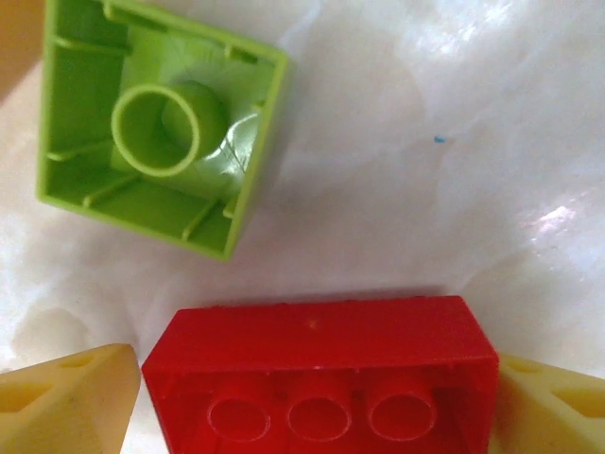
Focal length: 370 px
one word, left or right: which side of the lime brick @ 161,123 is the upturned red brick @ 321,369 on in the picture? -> right
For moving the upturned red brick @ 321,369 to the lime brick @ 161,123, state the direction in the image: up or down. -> up
